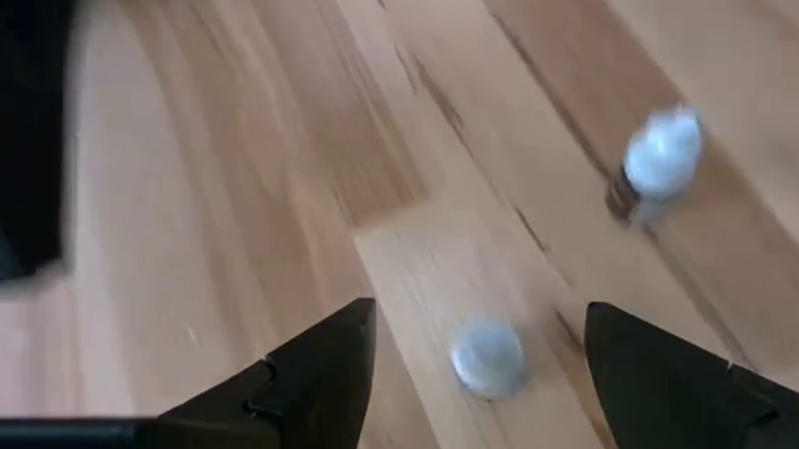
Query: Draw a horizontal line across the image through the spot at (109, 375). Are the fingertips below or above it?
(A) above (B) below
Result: A
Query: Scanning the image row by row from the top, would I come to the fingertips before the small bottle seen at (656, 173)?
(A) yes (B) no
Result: B
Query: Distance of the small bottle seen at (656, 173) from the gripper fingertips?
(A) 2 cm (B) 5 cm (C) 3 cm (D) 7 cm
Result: D
